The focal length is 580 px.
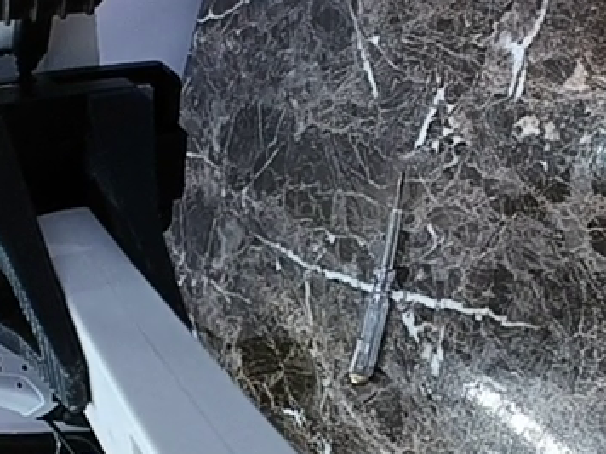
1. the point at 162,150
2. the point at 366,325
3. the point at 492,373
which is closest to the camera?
the point at 162,150

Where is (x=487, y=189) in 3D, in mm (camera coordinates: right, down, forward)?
(96, -20, 293)

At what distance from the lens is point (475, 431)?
28.3cm

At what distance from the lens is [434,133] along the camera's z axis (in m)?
0.33

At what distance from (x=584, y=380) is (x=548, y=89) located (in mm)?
139

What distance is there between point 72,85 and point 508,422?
244 mm

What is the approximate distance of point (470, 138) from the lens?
0.31m

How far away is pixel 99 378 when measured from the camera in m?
0.10

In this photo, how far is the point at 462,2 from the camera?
31.6 centimetres

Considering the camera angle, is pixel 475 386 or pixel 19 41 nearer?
pixel 19 41

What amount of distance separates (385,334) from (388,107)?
0.14 metres

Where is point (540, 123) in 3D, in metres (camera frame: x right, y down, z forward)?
(0.116, -0.052, 0.268)

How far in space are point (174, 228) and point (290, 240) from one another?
24.3 cm

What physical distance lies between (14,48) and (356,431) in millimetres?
304

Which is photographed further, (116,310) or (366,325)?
(366,325)

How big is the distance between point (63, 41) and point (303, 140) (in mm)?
293

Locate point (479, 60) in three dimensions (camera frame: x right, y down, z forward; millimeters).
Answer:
(97, -92, 303)

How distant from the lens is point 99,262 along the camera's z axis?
128 mm

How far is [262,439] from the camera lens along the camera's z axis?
8.1 cm

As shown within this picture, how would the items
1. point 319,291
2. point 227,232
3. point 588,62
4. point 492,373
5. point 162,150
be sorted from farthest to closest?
point 227,232, point 319,291, point 492,373, point 588,62, point 162,150

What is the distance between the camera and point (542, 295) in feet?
0.85

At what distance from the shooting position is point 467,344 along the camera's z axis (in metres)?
0.29

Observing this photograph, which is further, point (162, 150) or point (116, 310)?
point (162, 150)
